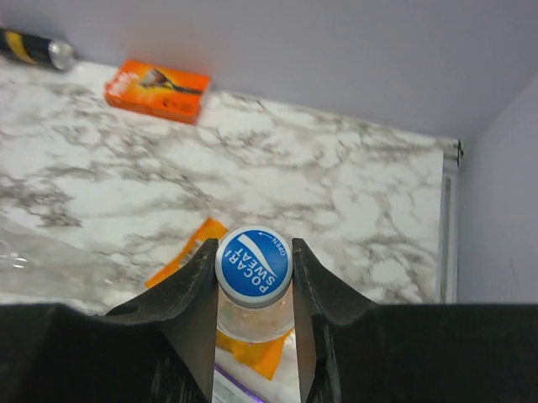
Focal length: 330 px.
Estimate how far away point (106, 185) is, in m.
0.551
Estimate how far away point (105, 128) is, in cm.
60.1
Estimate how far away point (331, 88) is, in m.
0.579
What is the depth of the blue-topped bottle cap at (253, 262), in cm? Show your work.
Physical size ≈ 3.0 cm
Edges: (253, 226), (253, 307)
Size in pixels = 307 - 226 = 81 px
Distance from the camera = focal length · physical size / size in pixels = 330 · 3.0 / 81 = 12.2 cm
